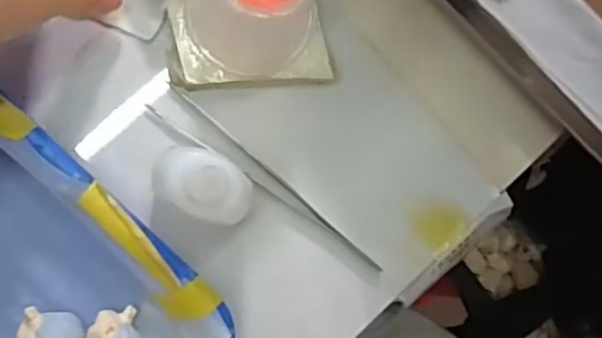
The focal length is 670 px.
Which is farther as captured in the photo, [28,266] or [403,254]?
[403,254]

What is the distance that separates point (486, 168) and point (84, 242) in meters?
0.20

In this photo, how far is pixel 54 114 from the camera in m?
0.30

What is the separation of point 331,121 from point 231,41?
0.199 ft

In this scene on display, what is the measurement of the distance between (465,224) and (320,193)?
74 mm

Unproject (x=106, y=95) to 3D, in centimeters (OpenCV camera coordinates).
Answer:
(-9.1, -3.4, 30.7)

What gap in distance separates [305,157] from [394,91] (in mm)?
53

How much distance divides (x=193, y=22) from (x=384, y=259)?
144 millimetres

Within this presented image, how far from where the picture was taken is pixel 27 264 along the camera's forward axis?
29.3 centimetres

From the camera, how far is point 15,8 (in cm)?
22.6

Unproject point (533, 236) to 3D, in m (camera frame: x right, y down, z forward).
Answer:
(0.181, 0.053, 0.541)

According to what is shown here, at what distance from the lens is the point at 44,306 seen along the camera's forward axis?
292 millimetres

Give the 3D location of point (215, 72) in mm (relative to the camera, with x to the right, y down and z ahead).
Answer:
(-40, -45, 310)

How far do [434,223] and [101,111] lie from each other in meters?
0.17

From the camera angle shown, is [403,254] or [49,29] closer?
[49,29]

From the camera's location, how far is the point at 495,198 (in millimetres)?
342

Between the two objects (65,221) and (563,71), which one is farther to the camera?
(563,71)

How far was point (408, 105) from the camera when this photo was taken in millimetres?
328

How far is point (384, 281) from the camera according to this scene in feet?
1.07

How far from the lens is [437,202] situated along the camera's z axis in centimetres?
33.3

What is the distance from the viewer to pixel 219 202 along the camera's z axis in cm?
23.8
